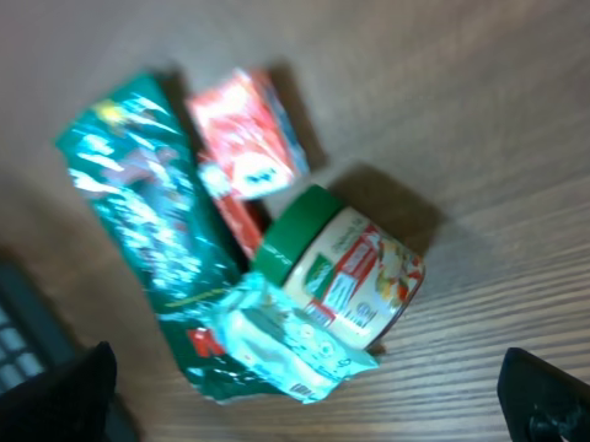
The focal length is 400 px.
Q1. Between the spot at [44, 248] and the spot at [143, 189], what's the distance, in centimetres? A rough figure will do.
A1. I get 23 cm.

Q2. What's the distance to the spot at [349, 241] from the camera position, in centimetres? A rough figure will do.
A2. It's about 21 cm away.

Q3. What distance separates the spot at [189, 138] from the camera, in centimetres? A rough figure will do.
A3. I'd say 30 cm.

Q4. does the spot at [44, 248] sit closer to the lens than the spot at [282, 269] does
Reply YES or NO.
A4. NO

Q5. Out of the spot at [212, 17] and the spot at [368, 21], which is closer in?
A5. Going with the spot at [368, 21].

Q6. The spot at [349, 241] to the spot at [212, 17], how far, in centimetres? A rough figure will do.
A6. The distance is about 17 cm.

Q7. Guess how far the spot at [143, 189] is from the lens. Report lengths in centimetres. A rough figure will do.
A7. 32 cm or so.

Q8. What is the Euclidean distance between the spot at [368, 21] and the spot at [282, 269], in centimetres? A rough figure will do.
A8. The distance is about 14 cm.

